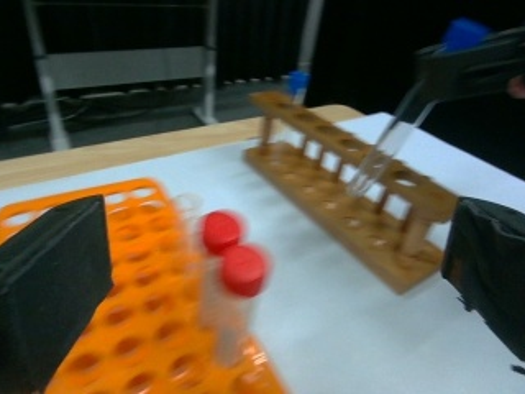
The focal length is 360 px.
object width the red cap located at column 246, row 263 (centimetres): 1.9
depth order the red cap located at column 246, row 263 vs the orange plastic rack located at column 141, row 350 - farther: orange plastic rack
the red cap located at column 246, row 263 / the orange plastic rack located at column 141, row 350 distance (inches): 3.5
